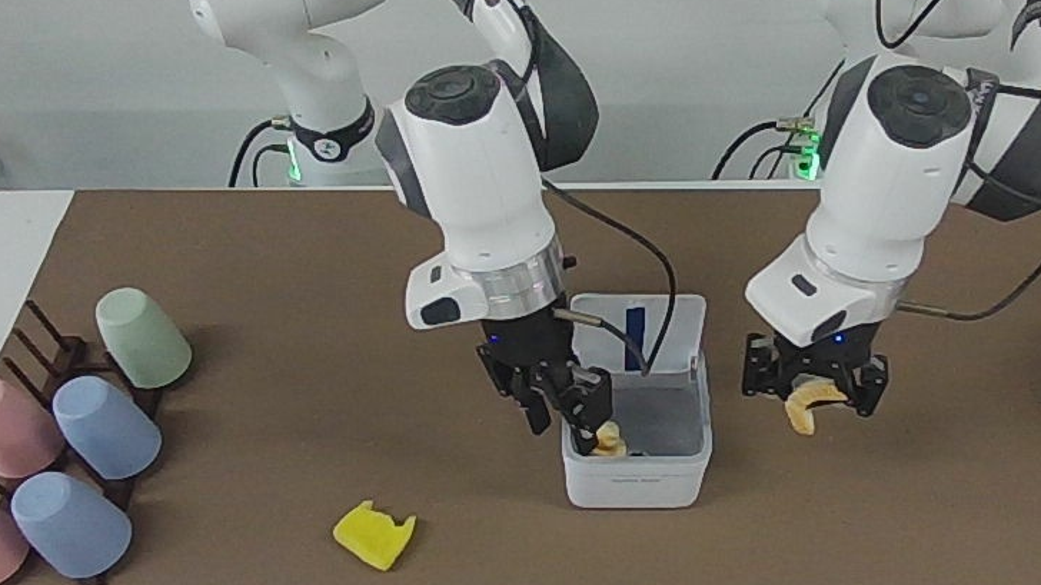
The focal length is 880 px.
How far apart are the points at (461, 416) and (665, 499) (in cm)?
26.2
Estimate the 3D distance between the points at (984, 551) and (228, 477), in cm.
82.2
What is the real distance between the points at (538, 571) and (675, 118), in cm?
130.1
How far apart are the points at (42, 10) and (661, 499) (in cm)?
157.2
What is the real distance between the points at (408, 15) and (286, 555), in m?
1.17
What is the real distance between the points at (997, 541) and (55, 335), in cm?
109.9
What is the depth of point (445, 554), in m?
0.92
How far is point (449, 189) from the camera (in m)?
0.62
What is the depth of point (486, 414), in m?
1.02
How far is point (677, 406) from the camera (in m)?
1.02
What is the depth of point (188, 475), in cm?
96.9
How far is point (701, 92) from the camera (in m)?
1.90
